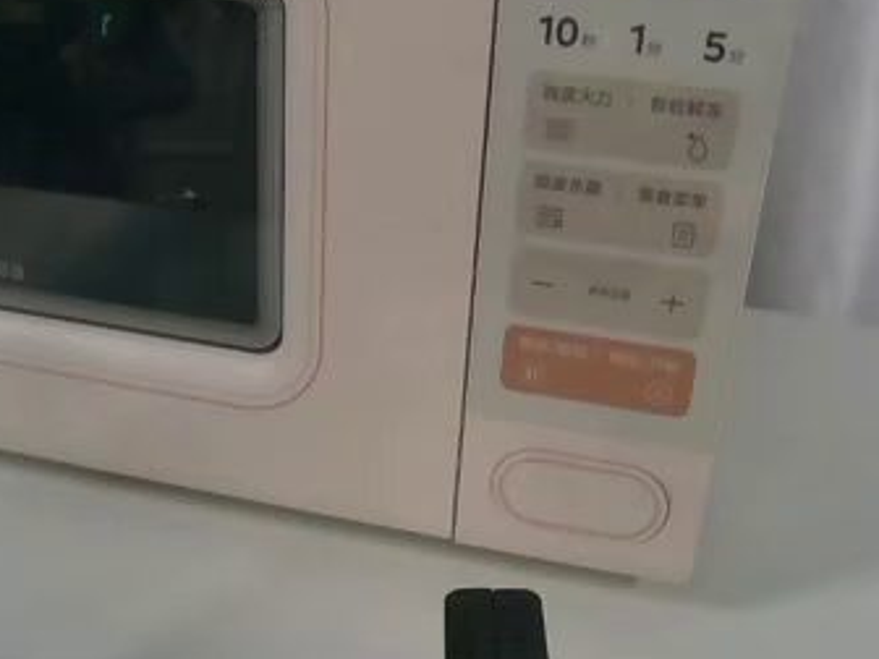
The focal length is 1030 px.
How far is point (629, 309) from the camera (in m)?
0.309
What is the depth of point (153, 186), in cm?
33.9
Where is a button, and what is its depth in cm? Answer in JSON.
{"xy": [555, 490], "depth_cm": 33.7}
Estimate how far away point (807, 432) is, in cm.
45.9
